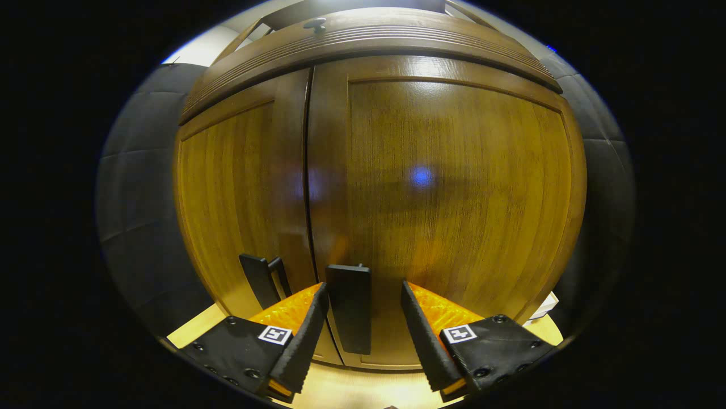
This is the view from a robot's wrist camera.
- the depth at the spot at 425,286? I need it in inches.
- 5.3 in.
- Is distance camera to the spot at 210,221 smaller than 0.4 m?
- Yes.
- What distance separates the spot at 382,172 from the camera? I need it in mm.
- 117 mm.
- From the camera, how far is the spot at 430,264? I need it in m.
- 0.128 m.
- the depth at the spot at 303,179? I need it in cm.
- 12.6 cm.
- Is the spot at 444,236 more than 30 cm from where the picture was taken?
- No.
